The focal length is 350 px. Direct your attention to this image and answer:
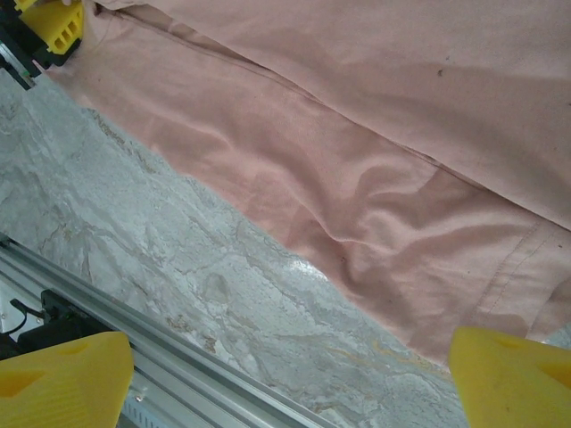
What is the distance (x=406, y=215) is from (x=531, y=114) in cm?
7.8

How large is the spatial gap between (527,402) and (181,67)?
297 mm

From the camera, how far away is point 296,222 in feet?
0.821

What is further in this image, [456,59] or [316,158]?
[316,158]

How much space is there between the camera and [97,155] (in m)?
0.384

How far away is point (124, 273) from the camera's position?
397 millimetres

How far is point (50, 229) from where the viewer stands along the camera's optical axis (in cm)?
48.1

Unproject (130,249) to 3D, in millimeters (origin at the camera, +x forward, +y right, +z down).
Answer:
(381, -171, 38)

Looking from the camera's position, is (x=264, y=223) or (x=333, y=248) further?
(x=264, y=223)

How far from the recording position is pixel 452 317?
8.11 inches

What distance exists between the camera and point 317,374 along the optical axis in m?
0.271

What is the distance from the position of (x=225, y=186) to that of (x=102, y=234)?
21.8cm

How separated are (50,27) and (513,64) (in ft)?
1.224

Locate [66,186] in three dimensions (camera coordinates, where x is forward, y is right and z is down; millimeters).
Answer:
(434, -277, -35)

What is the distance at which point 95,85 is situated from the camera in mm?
340

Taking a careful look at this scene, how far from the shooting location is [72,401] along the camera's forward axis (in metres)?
0.071

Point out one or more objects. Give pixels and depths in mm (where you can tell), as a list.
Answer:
- t-shirt [375,152]: 207 mm
- aluminium rail [138,357]

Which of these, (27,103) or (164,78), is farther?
(27,103)
